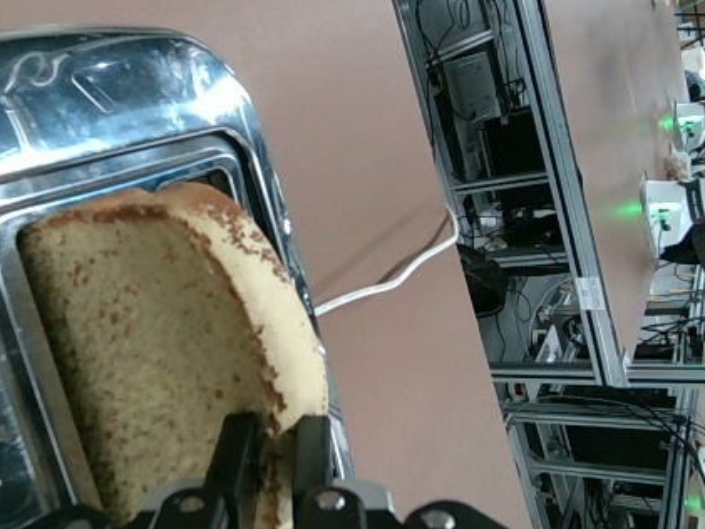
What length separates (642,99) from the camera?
6.886 feet

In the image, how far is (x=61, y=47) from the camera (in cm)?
18.3

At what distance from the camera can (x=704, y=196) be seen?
6.112 feet

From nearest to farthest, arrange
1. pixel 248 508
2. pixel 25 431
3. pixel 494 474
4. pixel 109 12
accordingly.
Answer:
pixel 248 508, pixel 25 431, pixel 109 12, pixel 494 474

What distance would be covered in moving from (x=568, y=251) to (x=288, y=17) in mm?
1046

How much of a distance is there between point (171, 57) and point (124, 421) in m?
0.122

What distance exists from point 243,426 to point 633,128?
6.580 feet

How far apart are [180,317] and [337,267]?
17.43 inches

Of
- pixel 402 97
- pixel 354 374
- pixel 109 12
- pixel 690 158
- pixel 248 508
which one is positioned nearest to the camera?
pixel 248 508

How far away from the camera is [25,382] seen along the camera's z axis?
0.555 feet

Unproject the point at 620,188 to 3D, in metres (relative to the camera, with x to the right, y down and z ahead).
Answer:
(0.683, -0.198, 1.679)

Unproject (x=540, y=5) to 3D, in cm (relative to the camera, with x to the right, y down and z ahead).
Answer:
(37.3, -51.7, 127.1)

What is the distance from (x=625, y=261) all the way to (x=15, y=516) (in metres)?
1.659

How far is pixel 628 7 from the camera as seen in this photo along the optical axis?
208.2cm

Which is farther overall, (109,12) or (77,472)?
(109,12)

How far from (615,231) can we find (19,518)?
1.602m

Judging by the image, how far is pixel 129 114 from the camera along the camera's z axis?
201 mm

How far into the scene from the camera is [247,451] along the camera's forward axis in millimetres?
144

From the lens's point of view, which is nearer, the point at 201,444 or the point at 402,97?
the point at 201,444

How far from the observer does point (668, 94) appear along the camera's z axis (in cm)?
262.9

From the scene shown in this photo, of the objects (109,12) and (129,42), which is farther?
(109,12)

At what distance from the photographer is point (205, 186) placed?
17.7cm

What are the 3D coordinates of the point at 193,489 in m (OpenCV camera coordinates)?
(-0.030, 0.042, 0.123)
